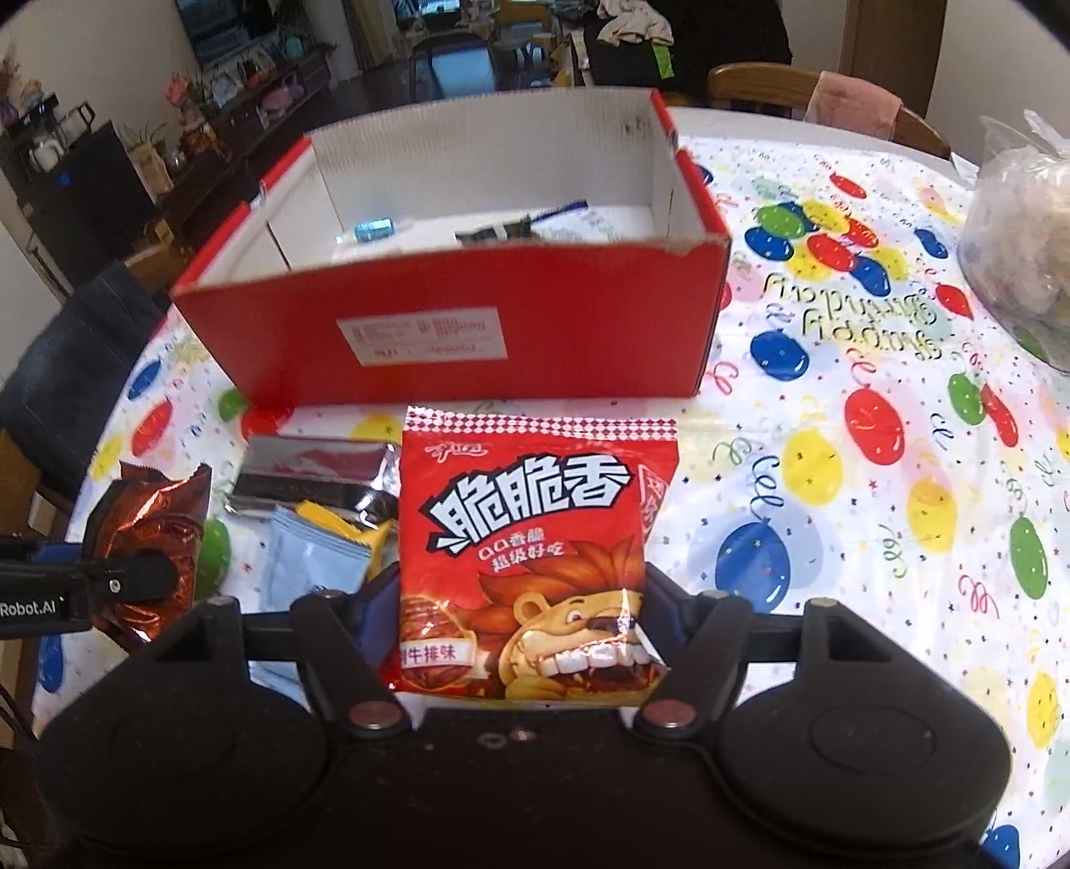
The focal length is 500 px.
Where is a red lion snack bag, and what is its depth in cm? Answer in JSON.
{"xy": [525, 520], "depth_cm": 13.4}
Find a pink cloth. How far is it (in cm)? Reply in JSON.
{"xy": [844, 103], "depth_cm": 54.5}
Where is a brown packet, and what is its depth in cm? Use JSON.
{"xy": [146, 508], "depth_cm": 16.7}
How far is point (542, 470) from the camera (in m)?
0.142
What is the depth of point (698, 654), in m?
0.072
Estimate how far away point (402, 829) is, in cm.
3.8
